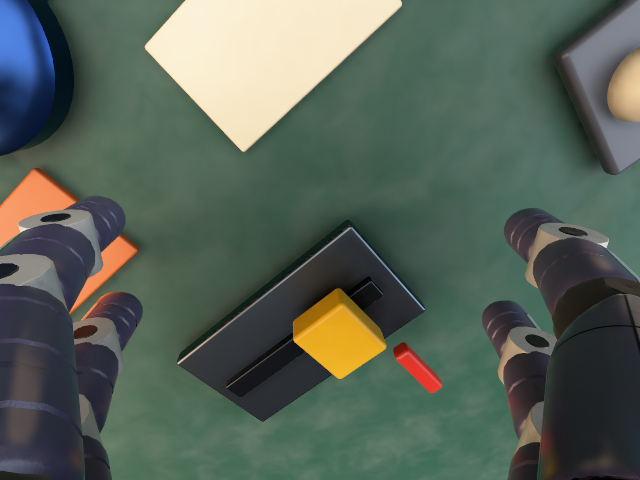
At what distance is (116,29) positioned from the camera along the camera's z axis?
0.196 metres

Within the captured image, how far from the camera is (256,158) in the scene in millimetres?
232

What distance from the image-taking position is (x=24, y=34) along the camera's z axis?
17.1 centimetres

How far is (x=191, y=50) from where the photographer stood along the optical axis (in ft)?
0.655

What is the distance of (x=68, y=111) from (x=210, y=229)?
4.30 inches

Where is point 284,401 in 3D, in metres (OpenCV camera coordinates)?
(-0.031, 0.141, 0.301)

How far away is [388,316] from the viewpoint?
271 mm

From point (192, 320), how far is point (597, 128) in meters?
0.323

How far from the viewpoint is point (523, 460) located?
0.393ft

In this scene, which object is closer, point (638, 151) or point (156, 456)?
point (638, 151)

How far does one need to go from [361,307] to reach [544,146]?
0.174 m

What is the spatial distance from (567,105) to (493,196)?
0.244 ft

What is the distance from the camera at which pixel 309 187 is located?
24.4 cm

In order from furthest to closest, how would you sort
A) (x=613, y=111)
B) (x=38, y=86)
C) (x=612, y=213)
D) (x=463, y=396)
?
(x=463, y=396) → (x=612, y=213) → (x=613, y=111) → (x=38, y=86)

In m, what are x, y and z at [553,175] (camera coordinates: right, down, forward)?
(0.173, -0.048, 0.255)

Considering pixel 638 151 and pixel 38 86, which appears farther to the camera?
pixel 638 151

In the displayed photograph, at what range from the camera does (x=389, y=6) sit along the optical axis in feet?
0.651

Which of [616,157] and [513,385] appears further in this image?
[616,157]

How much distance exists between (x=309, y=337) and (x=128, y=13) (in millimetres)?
219

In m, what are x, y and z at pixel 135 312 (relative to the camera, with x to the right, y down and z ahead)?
(-0.108, 0.042, 0.201)

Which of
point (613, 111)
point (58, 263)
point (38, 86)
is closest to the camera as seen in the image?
point (58, 263)

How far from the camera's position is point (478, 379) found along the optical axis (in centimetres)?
33.9

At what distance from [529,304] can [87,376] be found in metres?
0.325
